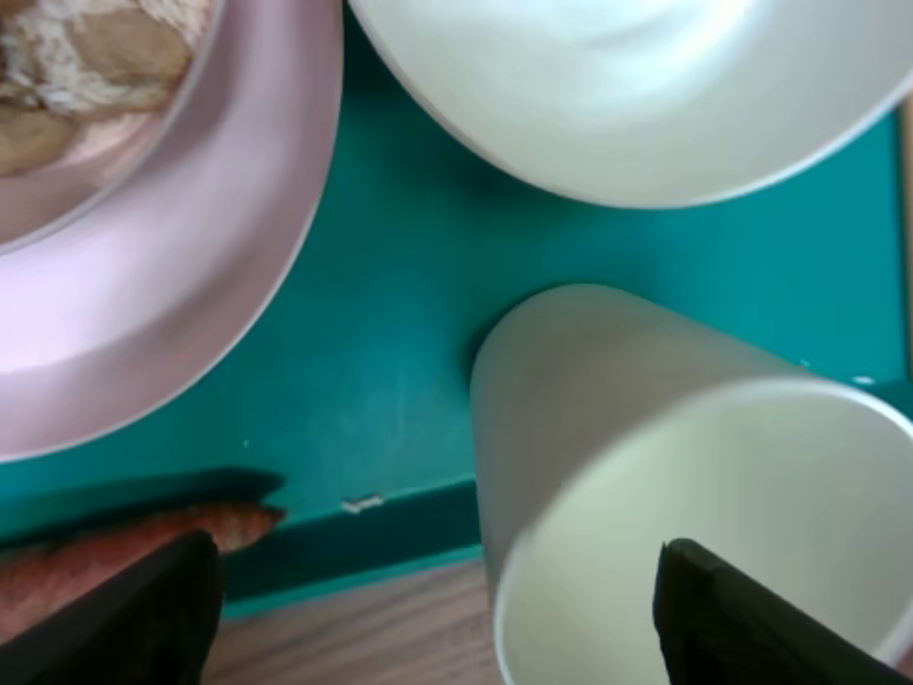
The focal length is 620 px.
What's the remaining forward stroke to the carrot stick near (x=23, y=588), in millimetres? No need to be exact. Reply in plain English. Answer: Along where the gripper points, the separation between its tips and the carrot stick near (x=23, y=588) is 42mm.
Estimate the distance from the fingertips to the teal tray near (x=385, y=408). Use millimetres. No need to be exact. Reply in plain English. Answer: The distance separating the teal tray near (x=385, y=408) from the fingertips is 81mm.
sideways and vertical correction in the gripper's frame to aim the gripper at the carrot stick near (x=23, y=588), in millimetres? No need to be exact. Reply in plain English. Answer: To center the carrot stick near (x=23, y=588) on the tool axis, the gripper moves 107mm to the left and 53mm down.
